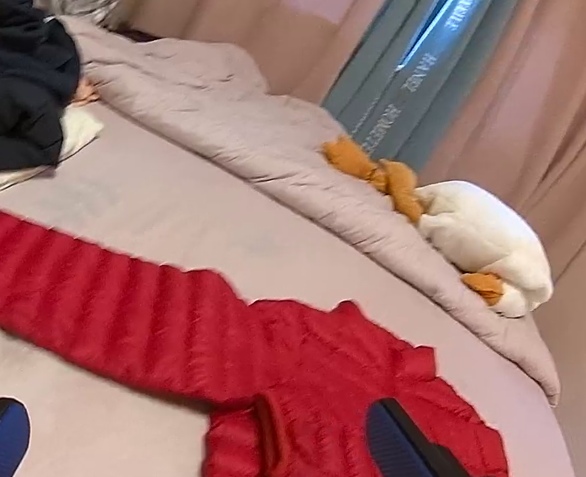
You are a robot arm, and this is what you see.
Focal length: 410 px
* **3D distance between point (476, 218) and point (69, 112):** 93.0 centimetres
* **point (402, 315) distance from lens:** 73.6 centimetres
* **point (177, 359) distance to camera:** 31.9 centimetres
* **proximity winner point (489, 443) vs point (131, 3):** point (489, 443)
